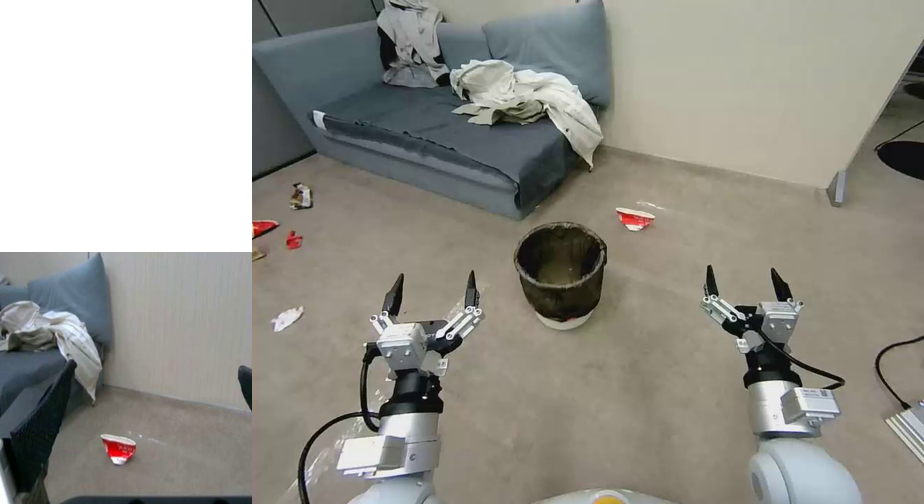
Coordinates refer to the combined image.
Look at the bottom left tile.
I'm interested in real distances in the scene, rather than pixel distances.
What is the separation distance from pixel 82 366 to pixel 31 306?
19.09 inches

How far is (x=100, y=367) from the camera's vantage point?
118.6cm

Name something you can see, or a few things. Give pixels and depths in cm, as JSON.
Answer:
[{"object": "crushed red-and-white cup", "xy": [119, 449], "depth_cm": 83.2}]

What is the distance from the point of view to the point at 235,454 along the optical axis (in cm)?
81.8

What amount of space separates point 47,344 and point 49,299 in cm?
35.4

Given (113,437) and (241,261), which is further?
(241,261)

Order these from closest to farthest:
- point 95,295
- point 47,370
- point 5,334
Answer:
point 47,370
point 95,295
point 5,334

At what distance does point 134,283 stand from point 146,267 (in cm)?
10.7

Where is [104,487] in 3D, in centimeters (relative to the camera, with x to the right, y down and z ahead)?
(-7.9, 30.3, 71.8)

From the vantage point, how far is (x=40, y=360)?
987 mm

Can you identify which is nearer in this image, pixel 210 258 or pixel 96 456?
pixel 96 456

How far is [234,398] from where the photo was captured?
1.132m

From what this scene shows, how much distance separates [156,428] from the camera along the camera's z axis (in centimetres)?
101.4

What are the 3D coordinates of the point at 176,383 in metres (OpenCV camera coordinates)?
(0.337, 0.026, 1.268)

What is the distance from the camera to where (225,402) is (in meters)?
1.159

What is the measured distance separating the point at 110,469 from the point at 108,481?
5.7cm

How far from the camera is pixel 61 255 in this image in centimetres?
143.7

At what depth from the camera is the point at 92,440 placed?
0.956 metres
